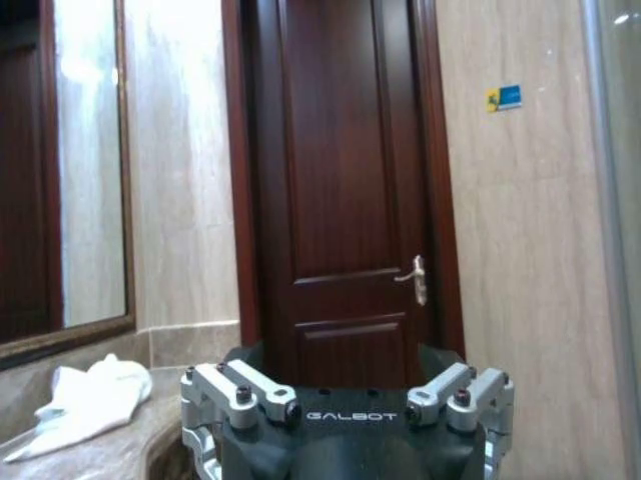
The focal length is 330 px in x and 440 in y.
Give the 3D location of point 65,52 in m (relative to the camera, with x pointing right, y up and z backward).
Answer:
(-1.106, 0.613, -1.405)

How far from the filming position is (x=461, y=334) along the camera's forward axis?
3.897 feet

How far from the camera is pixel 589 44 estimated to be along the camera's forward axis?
119.8cm

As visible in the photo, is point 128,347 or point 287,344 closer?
point 128,347

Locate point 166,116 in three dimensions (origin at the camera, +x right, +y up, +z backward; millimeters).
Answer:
(-653, 395, -1360)

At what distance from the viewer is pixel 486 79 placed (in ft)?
4.084

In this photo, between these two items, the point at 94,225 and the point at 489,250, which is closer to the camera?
the point at 489,250

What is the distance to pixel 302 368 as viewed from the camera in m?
1.363

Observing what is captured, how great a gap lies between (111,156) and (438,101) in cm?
132.8

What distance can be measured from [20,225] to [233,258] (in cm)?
103.1

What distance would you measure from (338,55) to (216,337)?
100.6 cm

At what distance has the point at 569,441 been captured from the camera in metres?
1.158

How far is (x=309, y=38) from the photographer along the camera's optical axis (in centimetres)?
142.0

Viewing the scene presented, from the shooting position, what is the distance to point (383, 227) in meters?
1.350

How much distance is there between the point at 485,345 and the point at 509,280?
19.9 centimetres

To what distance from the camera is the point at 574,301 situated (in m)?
1.175

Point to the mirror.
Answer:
(59, 170)

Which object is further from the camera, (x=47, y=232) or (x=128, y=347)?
(x=47, y=232)
